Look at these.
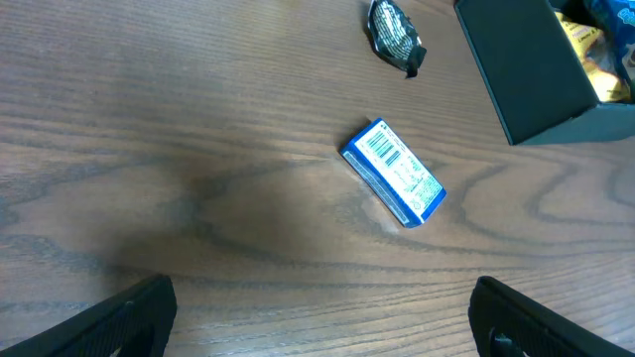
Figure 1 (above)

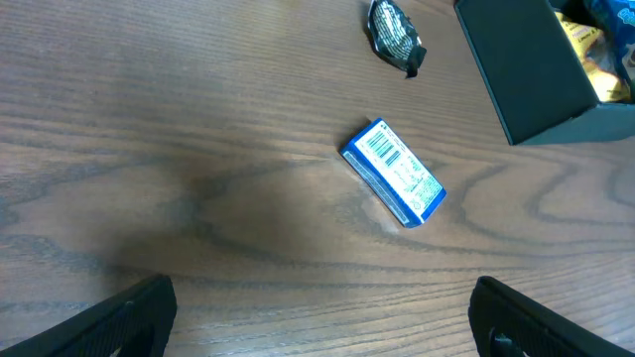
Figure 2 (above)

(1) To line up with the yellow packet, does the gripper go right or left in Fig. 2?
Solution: right
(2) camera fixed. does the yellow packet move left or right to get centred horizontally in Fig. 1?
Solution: left
